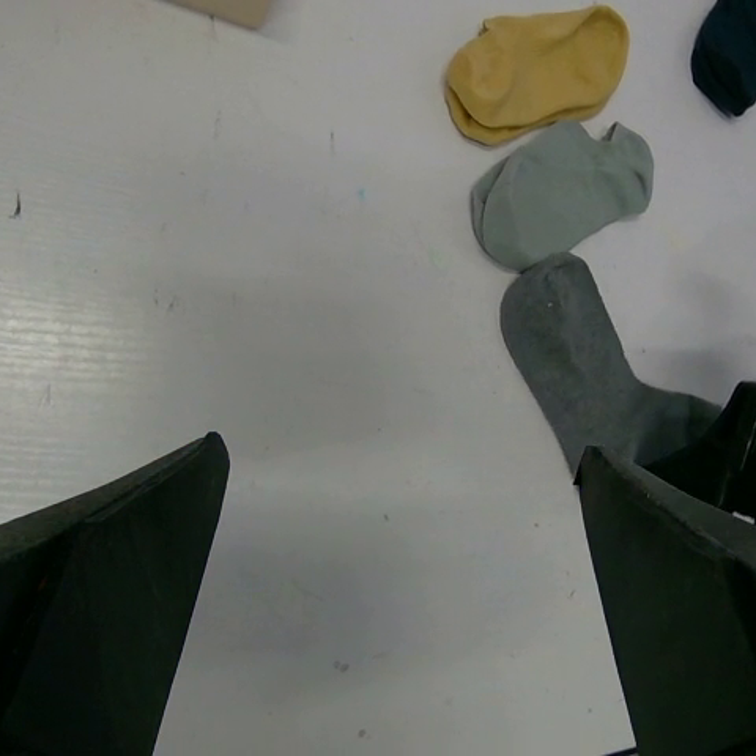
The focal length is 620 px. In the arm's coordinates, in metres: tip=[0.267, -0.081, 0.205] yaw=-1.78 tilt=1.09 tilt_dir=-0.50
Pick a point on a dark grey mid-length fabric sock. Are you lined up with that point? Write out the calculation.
Dark grey mid-length fabric sock: at (563, 342)
Where the gripper would land if lowered straight down: (234, 459)
Gap right in the picture ≈ 0.211 m
Gap up in the picture ≈ 0.082 m
Picture right, in the arm's axes = (cos(yaw), sin(yaw)) = (cos(-1.78), sin(-1.78)) = (-0.208, -0.978)
Picture up, in the arm's axes = (-sin(yaw), cos(yaw)) = (0.978, -0.208)
Move = gap right · picture right + gap up · picture up = 0.211 · (-0.208, -0.978) + 0.082 · (0.978, -0.208) = (0.036, -0.223) m
Target = tip + move = (0.267, -0.081) + (0.036, -0.223) = (0.303, -0.304) m
Distance to move = √(0.036² + (-0.223)²) = 0.226 m
Lined up (within 0.02 m)? 0.226 ≥ 0.02, so no
